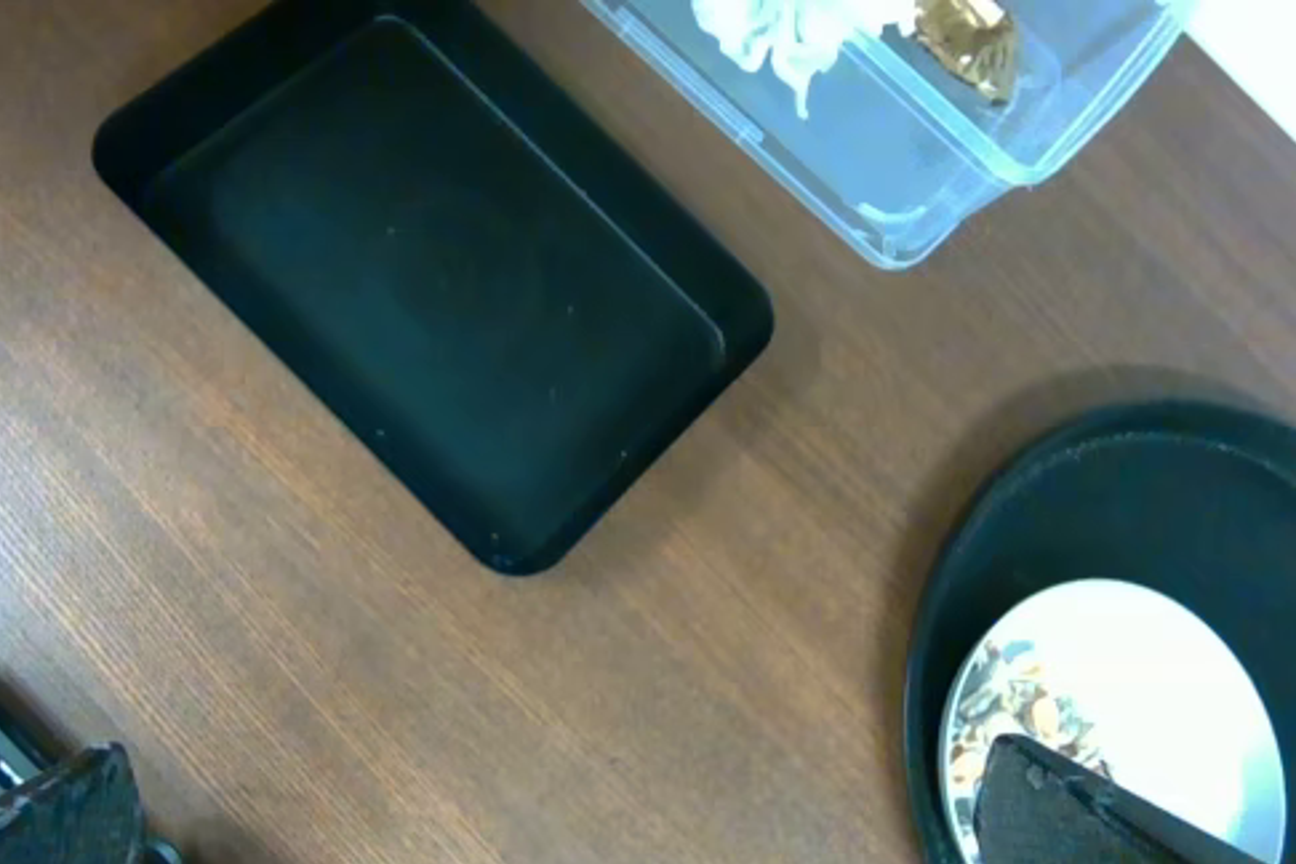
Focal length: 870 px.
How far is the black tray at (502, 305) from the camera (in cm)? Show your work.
Physical size ~ 19.8 cm
Edges: (298, 374), (571, 101)
Size in pixels = sqrt((571 - 298)**2 + (374 - 101)**2) = 386 px
Depth = focal length * physical size / size in pixels = 870 * 19.8 / 386 = 44.6 cm
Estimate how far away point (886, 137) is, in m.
0.483
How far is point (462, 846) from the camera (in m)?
0.377
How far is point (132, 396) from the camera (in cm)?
38.7
